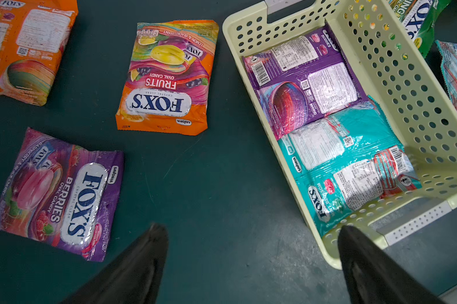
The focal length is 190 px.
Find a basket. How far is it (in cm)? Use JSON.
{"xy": [393, 73], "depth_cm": 27.2}
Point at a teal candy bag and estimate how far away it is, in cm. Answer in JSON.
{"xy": [345, 156], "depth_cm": 26.1}
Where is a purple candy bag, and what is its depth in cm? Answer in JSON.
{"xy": [61, 191], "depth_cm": 25.2}
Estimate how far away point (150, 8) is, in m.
0.34
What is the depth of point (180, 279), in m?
0.26
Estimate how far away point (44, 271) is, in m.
0.26
